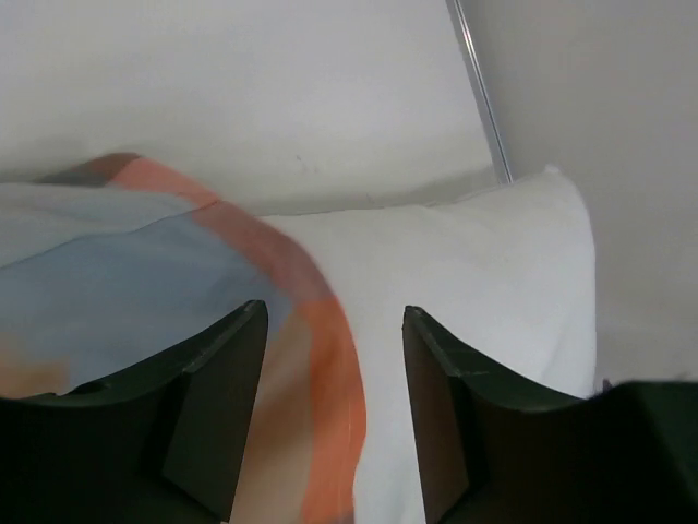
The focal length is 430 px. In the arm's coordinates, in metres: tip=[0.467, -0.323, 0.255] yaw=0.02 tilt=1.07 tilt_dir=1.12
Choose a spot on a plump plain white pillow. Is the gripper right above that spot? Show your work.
Plump plain white pillow: pixel (497, 262)
Going straight down, the gripper lands at: (156, 290)
Error right in the picture ≈ 0.215 m
Error up in the picture ≈ 0.024 m
Picture right, in the arm's axes = (cos(yaw), sin(yaw)) = (cos(0.02), sin(0.02)) = (1.000, 0.020)
Picture up, in the arm's axes = (-sin(yaw), cos(yaw)) = (-0.020, 1.000)
Move = error right × picture right + error up × picture up = 0.215 × (1.000, 0.020) + 0.024 × (-0.020, 1.000) = (0.215, 0.028) m
Goal = tip + move = (0.467, -0.323) + (0.215, 0.028) = (0.682, -0.295) m
Distance to move = √(0.215² + 0.028²) = 0.217 m
Lined up (within 0.02 m)? 0.217 ≥ 0.02, so no
